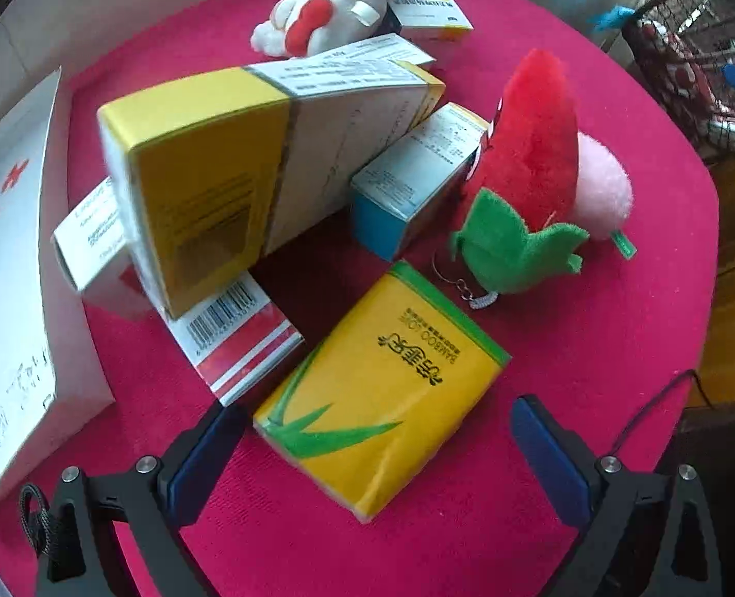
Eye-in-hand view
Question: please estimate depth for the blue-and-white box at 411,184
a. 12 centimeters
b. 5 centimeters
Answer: a

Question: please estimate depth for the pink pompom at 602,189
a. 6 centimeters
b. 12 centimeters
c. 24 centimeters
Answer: b

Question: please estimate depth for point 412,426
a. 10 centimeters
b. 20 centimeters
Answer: a

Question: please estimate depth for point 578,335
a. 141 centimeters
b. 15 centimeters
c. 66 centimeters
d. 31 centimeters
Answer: b

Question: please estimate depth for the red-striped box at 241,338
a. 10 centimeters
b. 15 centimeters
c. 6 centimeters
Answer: a

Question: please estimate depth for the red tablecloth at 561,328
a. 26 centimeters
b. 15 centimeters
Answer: b

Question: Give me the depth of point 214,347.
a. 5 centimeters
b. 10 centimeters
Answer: b

